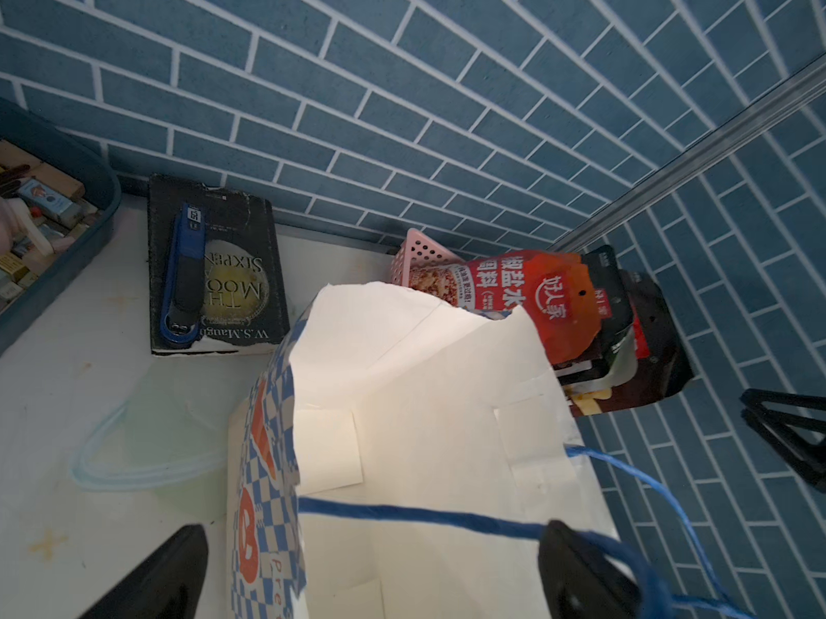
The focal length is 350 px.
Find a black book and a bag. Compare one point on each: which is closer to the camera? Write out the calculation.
Black book: pixel (215, 278), depth ≈ 40.9 cm
Bag: pixel (408, 405), depth ≈ 35.5 cm
Comparison: 35.5 < 40.9
Answer: bag
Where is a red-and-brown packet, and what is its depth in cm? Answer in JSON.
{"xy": [539, 280], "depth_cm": 47.8}
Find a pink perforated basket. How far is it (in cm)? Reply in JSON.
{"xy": [422, 252], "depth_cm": 57.1}
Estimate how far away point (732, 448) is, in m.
0.563
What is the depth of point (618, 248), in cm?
69.1
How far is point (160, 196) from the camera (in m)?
0.408
